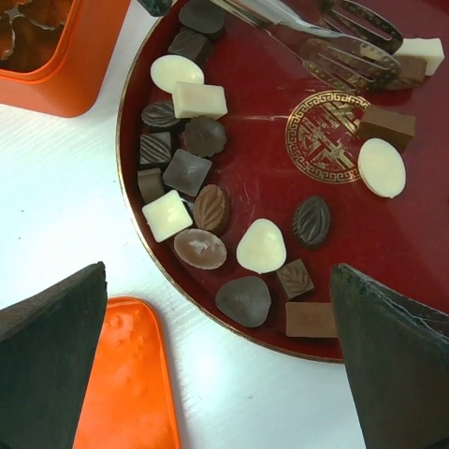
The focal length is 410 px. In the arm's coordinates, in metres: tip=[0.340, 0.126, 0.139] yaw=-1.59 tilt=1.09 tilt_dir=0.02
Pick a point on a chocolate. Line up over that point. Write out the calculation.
Chocolate: at (243, 301)
Going straight down, the gripper lands at: (231, 285)
Error right in the picture ≈ 0.007 m
Error up in the picture ≈ -0.010 m
Picture right, in the arm's axes = (cos(yaw), sin(yaw)) = (cos(-1.59), sin(-1.59)) = (-0.019, -1.000)
Picture up, in the arm's axes = (-sin(yaw), cos(yaw)) = (1.000, -0.019)
Move = error right × picture right + error up × picture up = 0.007 × (-0.019, -1.000) + (-0.010) × (1.000, -0.019) = (-0.010, -0.007) m
Target = tip + move = (0.340, 0.126) + (-0.010, -0.007) = (0.330, 0.119) m
Length of the move = √((-0.010)² + (-0.007)²) = 0.012 m
Lined up before moving (within 0.02 m)? 0.012 < 0.02, so yes
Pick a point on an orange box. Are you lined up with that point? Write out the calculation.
Orange box: at (55, 91)
Going straight down, the gripper lands at: (231, 285)
Error right in the picture ≈ -0.120 m
Error up in the picture ≈ 0.132 m
Picture right, in the arm's axes = (cos(yaw), sin(yaw)) = (cos(-1.59), sin(-1.59)) = (-0.019, -1.000)
Picture up, in the arm's axes = (-sin(yaw), cos(yaw)) = (1.000, -0.019)
Move = error right × picture right + error up × picture up = -0.120 × (-0.019, -1.000) + 0.132 × (1.000, -0.019) = (0.134, 0.117) m
Target = tip + move = (0.340, 0.126) + (0.134, 0.117) = (0.474, 0.243) m
Length of the move = √(0.134² + 0.117²) = 0.178 m
Lined up (within 0.02 m)? 0.178 ≥ 0.02, so no
